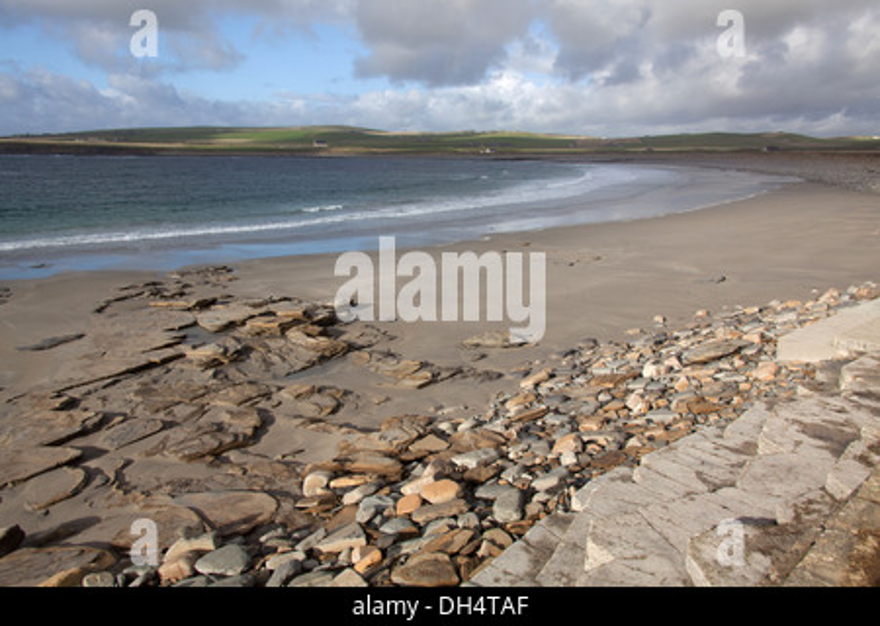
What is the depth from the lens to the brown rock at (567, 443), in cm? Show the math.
Edges: (553, 447), (582, 444)
Physical span across the view ≈ 23.9 cm
Span in pixels = √((582 - 553)² + (447 - 444)²) = 29 px
Focal length ≈ 560 px
Distance from the camera = focal length · physical span / span in pixels = 560 · 23.9 / 29 = 461.5 cm
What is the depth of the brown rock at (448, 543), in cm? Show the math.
Edges: (423, 553), (471, 529)
Physical span across the view ≈ 32.0 cm
Span in pixels = √((471 - 423)² + (553 - 529)²) = 54 px
Distance from the camera = focal length · physical span / span in pixels = 560 · 32.0 / 54 = 331.9 cm
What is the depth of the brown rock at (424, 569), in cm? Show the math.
Edges: (390, 577), (459, 577)
Physical span across the view ≈ 38.3 cm
Span in pixels = 459 - 390 = 69 px
Distance from the camera = focal length · physical span / span in pixels = 560 · 38.3 / 69 = 310.8 cm
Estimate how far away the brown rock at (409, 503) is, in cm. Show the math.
Edges: (395, 504), (421, 504)
Physical span across the view ≈ 18.1 cm
Span in pixels = 421 - 395 = 26 px
Distance from the camera = focal length · physical span / span in pixels = 560 · 18.1 / 26 = 389.8 cm
